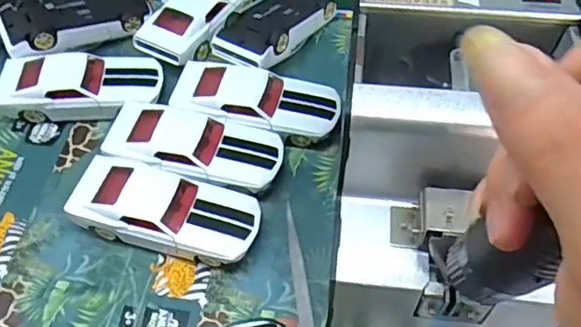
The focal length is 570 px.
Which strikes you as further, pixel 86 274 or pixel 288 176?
pixel 288 176

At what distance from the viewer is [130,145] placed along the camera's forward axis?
412 millimetres

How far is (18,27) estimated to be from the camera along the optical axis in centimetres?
46.7

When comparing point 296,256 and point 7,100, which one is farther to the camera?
point 7,100

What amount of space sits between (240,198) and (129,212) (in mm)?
75

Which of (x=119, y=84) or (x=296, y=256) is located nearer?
(x=296, y=256)

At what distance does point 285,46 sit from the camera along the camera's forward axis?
0.466 metres

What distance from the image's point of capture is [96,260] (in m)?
0.390

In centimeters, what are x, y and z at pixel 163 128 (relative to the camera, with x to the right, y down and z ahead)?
(-9.2, -2.6, 41.3)

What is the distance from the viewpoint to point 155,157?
406 millimetres

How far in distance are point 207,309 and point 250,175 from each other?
0.319 feet

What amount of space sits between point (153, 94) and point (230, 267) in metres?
0.161

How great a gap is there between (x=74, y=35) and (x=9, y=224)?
17.0 centimetres

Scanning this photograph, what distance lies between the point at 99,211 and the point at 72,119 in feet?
0.351

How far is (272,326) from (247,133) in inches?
6.51

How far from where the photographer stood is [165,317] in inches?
14.45

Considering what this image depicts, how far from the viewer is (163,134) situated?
410 millimetres

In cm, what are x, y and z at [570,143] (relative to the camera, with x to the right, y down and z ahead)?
(6.1, -0.4, 12.6)

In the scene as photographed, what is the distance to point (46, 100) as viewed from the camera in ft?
1.449

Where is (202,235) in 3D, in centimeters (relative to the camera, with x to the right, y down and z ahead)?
(-5.8, 4.8, 37.5)

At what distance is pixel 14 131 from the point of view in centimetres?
45.6

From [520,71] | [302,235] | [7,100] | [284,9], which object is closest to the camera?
[520,71]

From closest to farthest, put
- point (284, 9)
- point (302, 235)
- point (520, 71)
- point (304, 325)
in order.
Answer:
1. point (520, 71)
2. point (304, 325)
3. point (302, 235)
4. point (284, 9)
